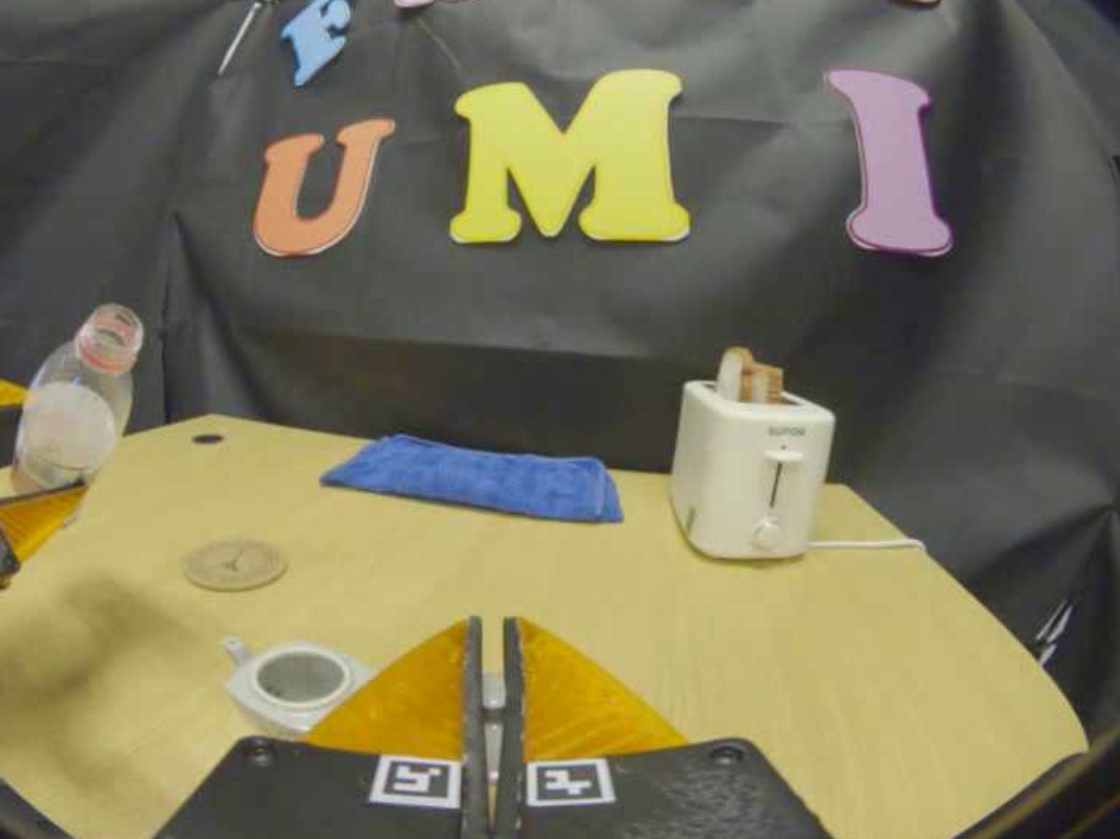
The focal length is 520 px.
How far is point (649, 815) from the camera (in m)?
0.054
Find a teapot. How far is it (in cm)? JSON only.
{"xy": [298, 682], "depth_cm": 20.9}
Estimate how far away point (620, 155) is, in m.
0.626
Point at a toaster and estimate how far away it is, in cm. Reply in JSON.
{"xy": [754, 468], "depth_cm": 42.3}
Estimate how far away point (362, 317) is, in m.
0.878
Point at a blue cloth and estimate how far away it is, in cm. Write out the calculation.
Location: (480, 476)
Edge pixels: (346, 461), (617, 494)
Span in pixels = √((617 - 346)² + (494 - 461)²) = 273 px
True span ≈ 35.2 cm
Distance from the camera = focal length × true span / span in pixels = 520 × 35.2 / 273 = 67.0 cm
